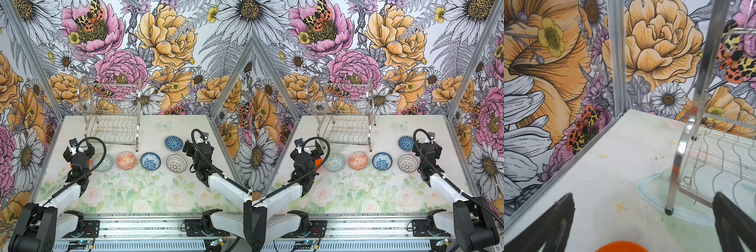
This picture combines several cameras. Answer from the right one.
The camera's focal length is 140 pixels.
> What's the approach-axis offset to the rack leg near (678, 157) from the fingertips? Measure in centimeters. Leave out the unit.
10.4
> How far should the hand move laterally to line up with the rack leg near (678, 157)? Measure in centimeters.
5.4 to the right
